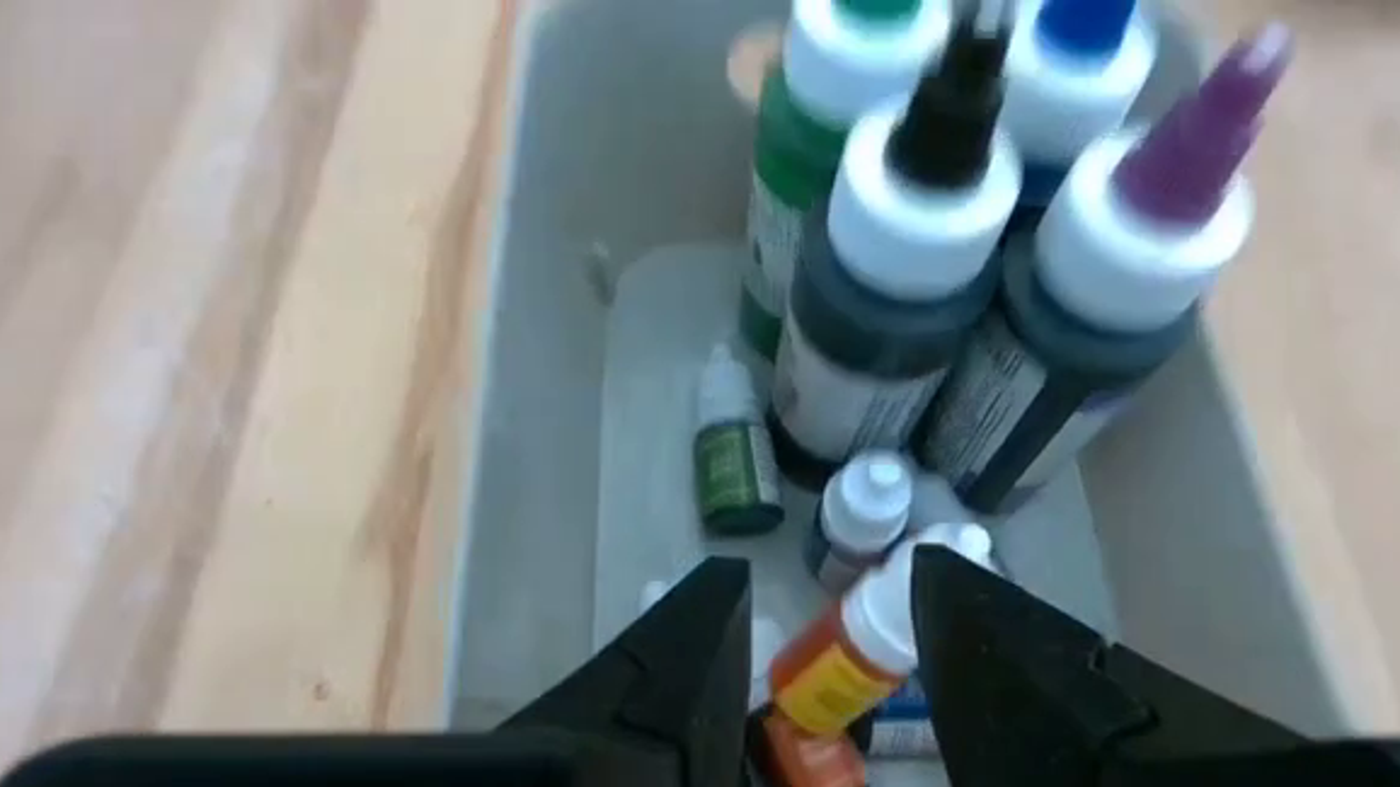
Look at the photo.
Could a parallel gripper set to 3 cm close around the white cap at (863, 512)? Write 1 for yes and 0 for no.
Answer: 1
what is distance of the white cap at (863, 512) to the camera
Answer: 15 cm
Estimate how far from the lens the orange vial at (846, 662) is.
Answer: 13 cm
